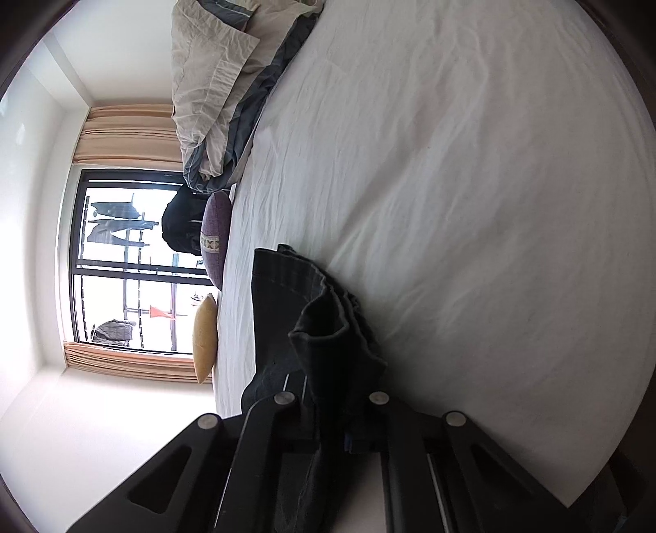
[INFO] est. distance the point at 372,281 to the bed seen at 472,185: 6.8 cm.
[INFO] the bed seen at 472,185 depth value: 7.5 cm.
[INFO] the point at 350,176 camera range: 15.0 cm.
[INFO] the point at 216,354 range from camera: 117.4 cm.
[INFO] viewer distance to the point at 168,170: 207.4 cm.
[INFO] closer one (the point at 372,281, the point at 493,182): The point at 493,182.
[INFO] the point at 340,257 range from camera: 15.4 cm.
